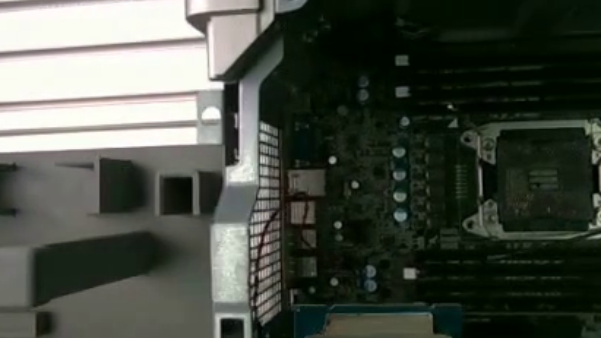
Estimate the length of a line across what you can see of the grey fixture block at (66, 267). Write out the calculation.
Real size ≈ 2.8 cm
Opposite edges: (64, 242), (69, 293)
Size in pixels = sqrt((69 - 64)^2 + (293 - 242)^2) = 51 px
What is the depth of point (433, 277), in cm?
37.4
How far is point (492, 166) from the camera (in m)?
0.37
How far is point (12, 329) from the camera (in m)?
0.41
